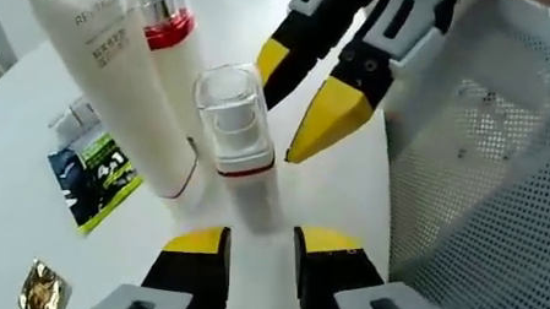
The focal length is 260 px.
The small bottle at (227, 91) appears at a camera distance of 0.10 m.
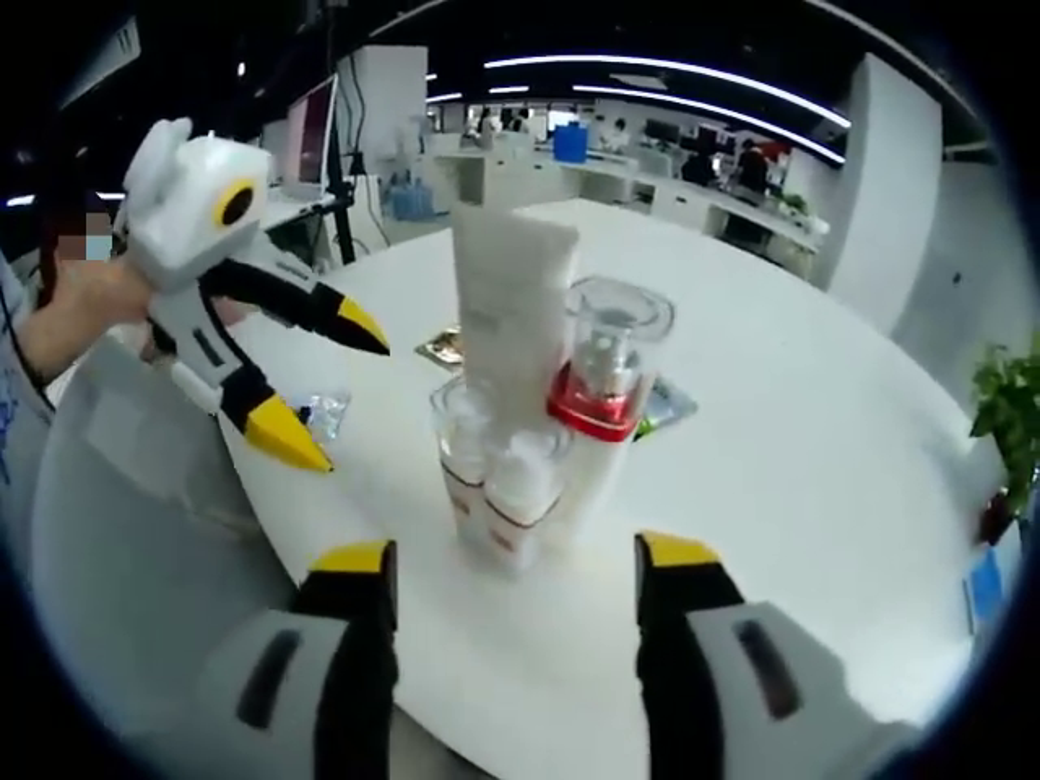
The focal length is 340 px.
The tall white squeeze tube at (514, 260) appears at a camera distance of 0.12 m.
